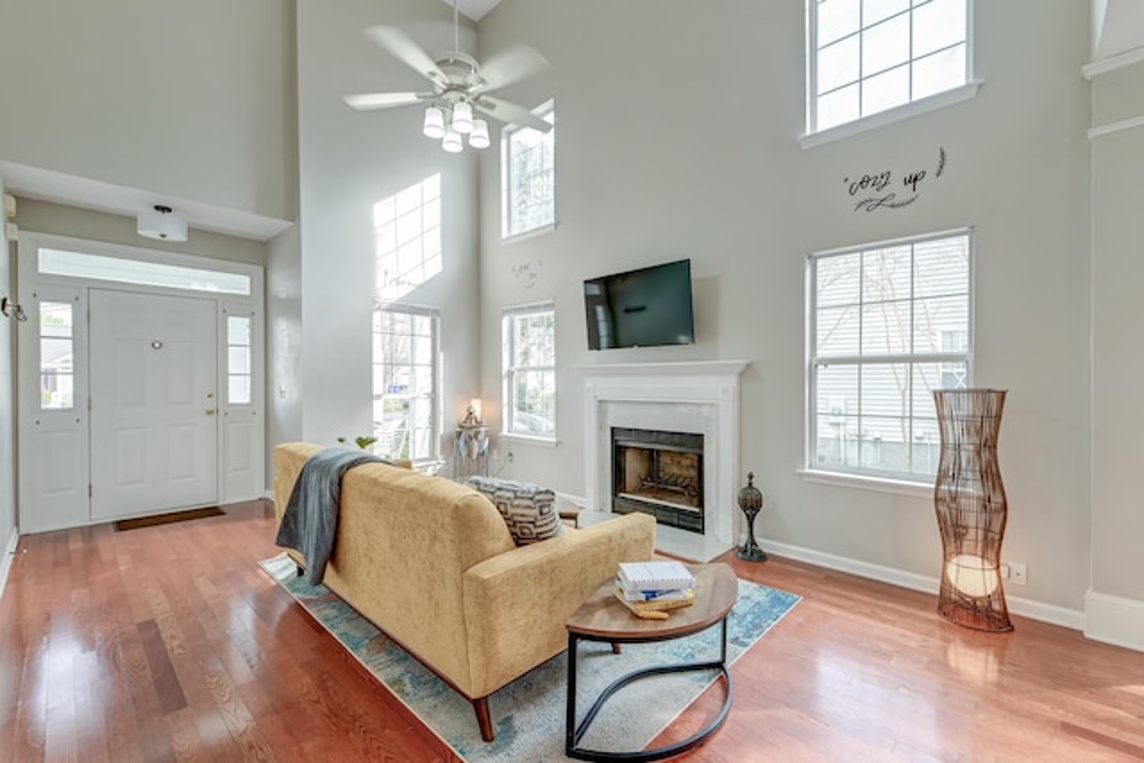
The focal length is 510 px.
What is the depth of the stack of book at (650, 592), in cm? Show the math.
Opposite edges: (614, 585), (696, 585)
Actual size: about 29.6 cm
Apparent size = 696 - 614 = 82 px
Depth = focal length * actual size / apparent size = 510 * 29.6 / 82 = 184.1 cm
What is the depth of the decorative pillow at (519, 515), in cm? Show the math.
Opposite edges: (475, 476), (531, 543)
Actual size: about 35.6 cm
Apparent size = sqrt((531 - 475)^2 + (543 - 476)^2) = 87 px
Depth = focal length * actual size / apparent size = 510 * 35.6 / 87 = 208.7 cm
